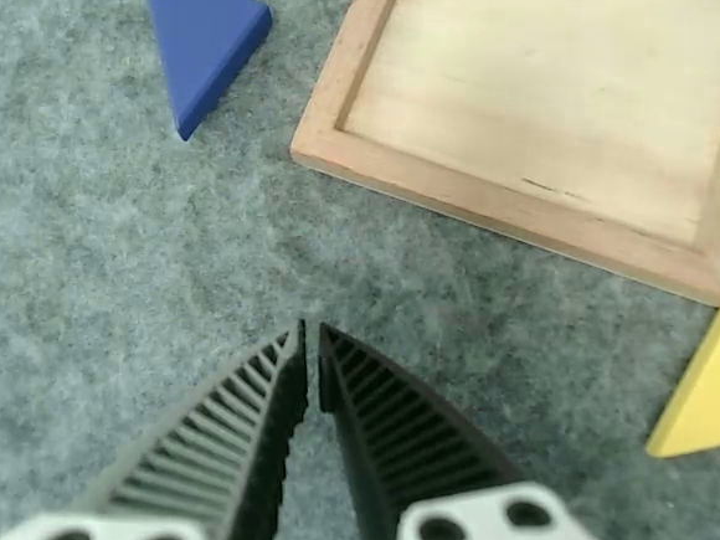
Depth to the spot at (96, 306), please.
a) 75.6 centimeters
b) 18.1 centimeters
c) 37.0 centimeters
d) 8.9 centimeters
b
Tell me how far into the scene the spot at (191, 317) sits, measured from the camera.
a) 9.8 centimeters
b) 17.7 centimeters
b
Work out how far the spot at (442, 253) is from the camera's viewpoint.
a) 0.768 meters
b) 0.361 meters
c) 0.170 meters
c
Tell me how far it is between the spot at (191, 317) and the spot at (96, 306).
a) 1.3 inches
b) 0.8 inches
a
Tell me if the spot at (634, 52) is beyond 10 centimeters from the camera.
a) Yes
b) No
a
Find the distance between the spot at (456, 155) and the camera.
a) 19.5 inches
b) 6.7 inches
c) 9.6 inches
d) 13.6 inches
b
